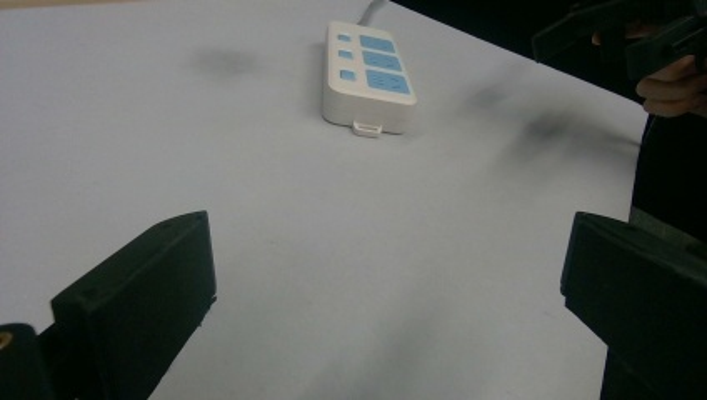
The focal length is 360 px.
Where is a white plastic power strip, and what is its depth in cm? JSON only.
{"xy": [369, 102], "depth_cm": 27.2}
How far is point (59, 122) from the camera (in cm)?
22.4
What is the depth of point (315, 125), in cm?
28.0
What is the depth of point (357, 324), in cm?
16.7
